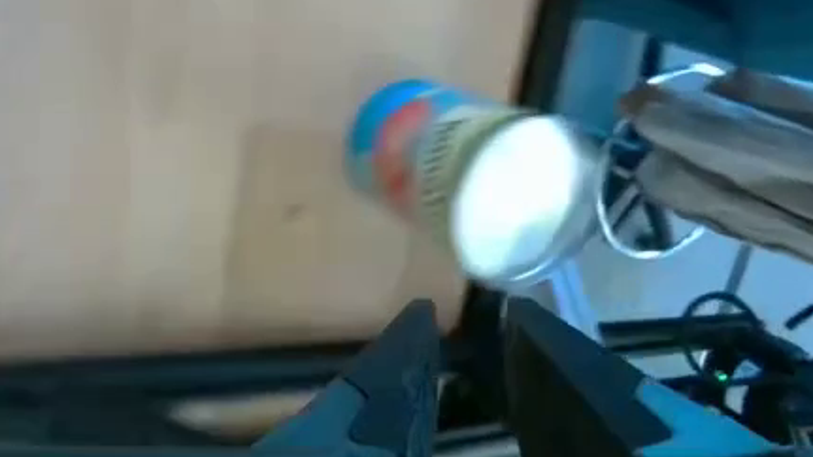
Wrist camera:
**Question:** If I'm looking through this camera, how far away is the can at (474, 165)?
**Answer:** 8.3 in

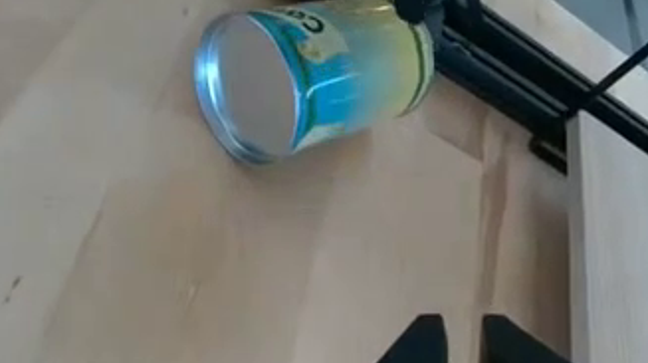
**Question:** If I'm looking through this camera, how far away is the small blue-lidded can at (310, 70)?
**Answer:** 10.6 in

